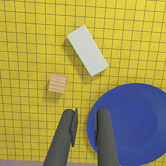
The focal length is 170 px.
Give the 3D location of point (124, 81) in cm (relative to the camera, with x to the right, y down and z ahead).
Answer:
(9.1, -0.4, 36.1)

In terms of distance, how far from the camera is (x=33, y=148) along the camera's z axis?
419 mm

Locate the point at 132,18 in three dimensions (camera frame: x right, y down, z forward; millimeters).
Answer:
(98, -128, 326)

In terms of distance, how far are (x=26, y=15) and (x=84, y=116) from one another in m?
0.24

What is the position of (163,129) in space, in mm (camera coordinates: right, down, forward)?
(188, 109, 376)

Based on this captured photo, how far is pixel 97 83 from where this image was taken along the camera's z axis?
366 mm

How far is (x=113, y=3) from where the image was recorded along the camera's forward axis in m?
0.32

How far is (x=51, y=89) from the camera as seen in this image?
34.3 centimetres

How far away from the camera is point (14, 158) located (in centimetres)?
43.0

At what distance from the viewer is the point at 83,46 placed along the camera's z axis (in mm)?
323

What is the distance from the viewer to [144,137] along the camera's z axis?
1.280 feet

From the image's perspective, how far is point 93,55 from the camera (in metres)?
0.33

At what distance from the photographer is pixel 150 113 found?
373 millimetres
